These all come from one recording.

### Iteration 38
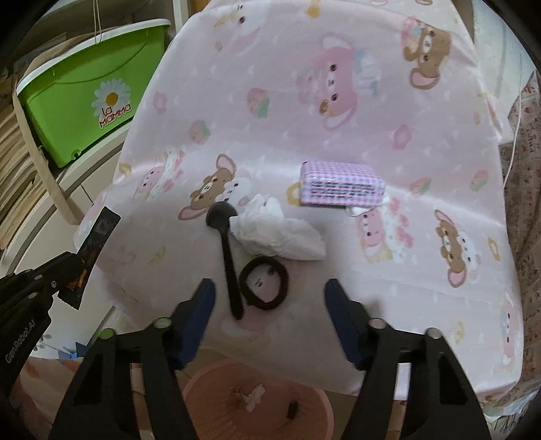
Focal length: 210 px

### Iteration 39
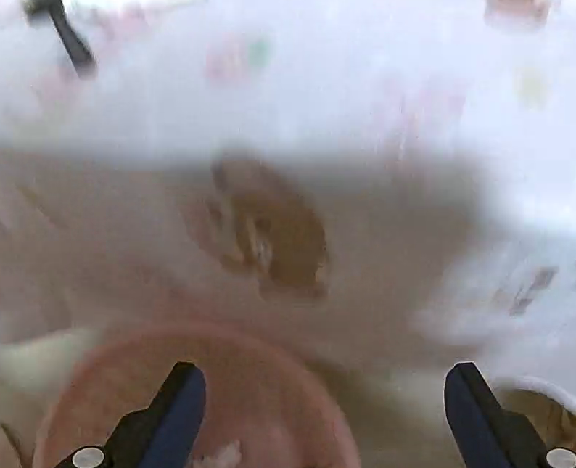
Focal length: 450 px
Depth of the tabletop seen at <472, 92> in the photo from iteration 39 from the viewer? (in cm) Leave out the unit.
12.7

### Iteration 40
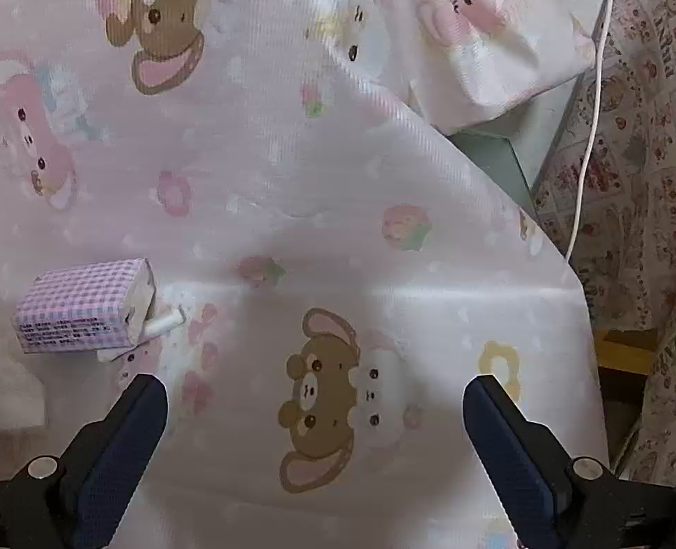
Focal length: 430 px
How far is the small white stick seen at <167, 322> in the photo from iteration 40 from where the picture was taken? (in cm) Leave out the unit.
22.5
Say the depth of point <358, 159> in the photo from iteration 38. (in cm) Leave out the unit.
19.6
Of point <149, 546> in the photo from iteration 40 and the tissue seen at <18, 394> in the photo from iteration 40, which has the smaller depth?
point <149, 546> in the photo from iteration 40
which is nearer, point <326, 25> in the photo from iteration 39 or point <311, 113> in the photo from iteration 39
point <311, 113> in the photo from iteration 39
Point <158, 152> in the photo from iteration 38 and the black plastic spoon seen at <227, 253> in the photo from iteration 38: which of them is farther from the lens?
point <158, 152> in the photo from iteration 38
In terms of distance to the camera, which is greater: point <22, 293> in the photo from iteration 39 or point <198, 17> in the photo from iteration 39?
point <22, 293> in the photo from iteration 39
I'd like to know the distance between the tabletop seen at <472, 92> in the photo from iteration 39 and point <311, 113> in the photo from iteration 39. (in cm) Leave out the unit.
5.2
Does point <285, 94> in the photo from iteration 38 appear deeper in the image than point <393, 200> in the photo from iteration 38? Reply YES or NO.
NO
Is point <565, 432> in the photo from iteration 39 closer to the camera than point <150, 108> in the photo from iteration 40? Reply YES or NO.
NO
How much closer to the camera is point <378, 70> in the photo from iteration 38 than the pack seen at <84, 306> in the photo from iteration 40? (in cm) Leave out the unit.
6.0
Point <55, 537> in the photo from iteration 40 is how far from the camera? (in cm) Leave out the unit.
4.9
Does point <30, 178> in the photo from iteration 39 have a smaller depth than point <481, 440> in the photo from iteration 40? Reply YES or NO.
NO
